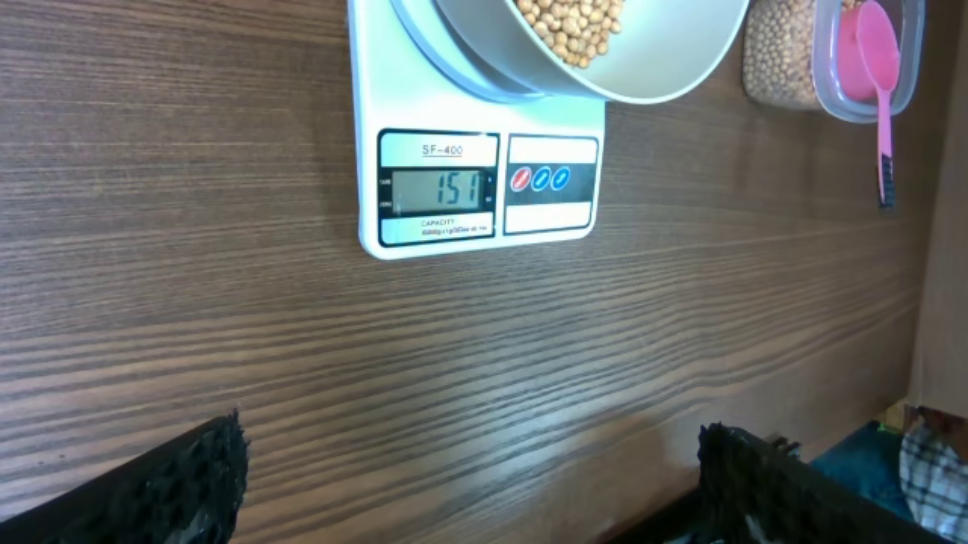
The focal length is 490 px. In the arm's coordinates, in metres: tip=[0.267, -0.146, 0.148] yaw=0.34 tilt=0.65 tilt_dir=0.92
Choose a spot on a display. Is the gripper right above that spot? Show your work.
Display: pixel (428, 189)
Where the gripper would land: (299, 307)
Gap right in the picture ~ 0.059 m
Gap up in the picture ~ 0.056 m
Picture right, in the arm's axes = (cos(yaw), sin(yaw)) = (cos(0.34), sin(0.34)) = (0.943, 0.333)
Picture up, in the arm's axes = (-sin(yaw), cos(yaw)) = (-0.333, 0.943)
Move = gap right * picture right + gap up * picture up = 0.059 * (0.943, 0.333) + 0.056 * (-0.333, 0.943) = (0.037, 0.072) m
Goal = tip + move = (0.267, -0.146) + (0.037, 0.072) = (0.304, -0.074) m
Length of the move = sqrt(0.037**2 + 0.072**2) = 0.081 m
Lined up (within 0.02 m)? 0.081 >= 0.02, so no
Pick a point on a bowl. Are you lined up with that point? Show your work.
Bowl: pixel (670, 46)
Where the gripper would land: (299, 307)
Gap right in the picture ~ 0.158 m
Gap up in the picture ~ 0.126 m
Picture right, in the arm's axes = (cos(yaw), sin(yaw)) = (cos(0.34), sin(0.34)) = (0.943, 0.333)
Picture up, in the arm's axes = (-sin(yaw), cos(yaw)) = (-0.333, 0.943)
Move = gap right * picture right + gap up * picture up = 0.158 * (0.943, 0.333) + 0.126 * (-0.333, 0.943) = (0.107, 0.171) m
Goal = tip + move = (0.267, -0.146) + (0.107, 0.171) = (0.374, 0.025) m
Length of the move = sqrt(0.107**2 + 0.171**2) = 0.202 m
Lined up (within 0.02 m)? 0.202 >= 0.02, so no
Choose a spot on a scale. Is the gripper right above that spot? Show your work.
Scale: pixel (478, 150)
Where the gripper would land: (299, 307)
Gap right in the picture ~ 0.086 m
Gap up in the picture ~ 0.078 m
Picture right, in the arm's axes = (cos(yaw), sin(yaw)) = (cos(0.34), sin(0.34)) = (0.943, 0.333)
Picture up, in the arm's axes = (-sin(yaw), cos(yaw)) = (-0.333, 0.943)
Move = gap right * picture right + gap up * picture up = 0.086 * (0.943, 0.333) + 0.078 * (-0.333, 0.943) = (0.055, 0.102) m
Goal = tip + move = (0.267, -0.146) + (0.055, 0.102) = (0.322, -0.044) m
Length of the move = sqrt(0.055**2 + 0.102**2) = 0.116 m
Lined up (within 0.02 m)? 0.116 >= 0.02, so no
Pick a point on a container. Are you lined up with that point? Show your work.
Container: pixel (791, 80)
Where the gripper would land: (299, 307)
Gap right in the picture ~ 0.355 m
Gap up in the picture ~ 0.148 m
Picture right, in the arm's axes = (cos(yaw), sin(yaw)) = (cos(0.34), sin(0.34)) = (0.943, 0.333)
Picture up, in the arm's axes = (-sin(yaw), cos(yaw)) = (-0.333, 0.943)
Move = gap right * picture right + gap up * picture up = 0.355 * (0.943, 0.333) + 0.148 * (-0.333, 0.943) = (0.285, 0.258) m
Goal = tip + move = (0.267, -0.146) + (0.285, 0.258) = (0.552, 0.112) m
Length of the move = sqrt(0.285**2 + 0.258**2) = 0.384 m
Lined up (within 0.02 m)? 0.384 >= 0.02, so no
